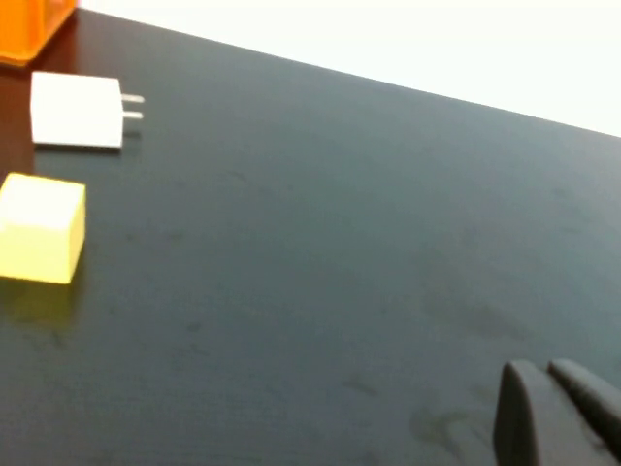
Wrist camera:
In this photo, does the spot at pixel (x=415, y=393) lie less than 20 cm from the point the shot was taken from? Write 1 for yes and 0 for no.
0

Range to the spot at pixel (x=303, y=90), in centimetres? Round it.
I'd estimate 54 cm.

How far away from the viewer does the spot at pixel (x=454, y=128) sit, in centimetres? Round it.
Estimated at 57 cm.

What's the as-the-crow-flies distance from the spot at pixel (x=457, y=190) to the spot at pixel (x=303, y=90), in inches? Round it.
Roughly 7 in.

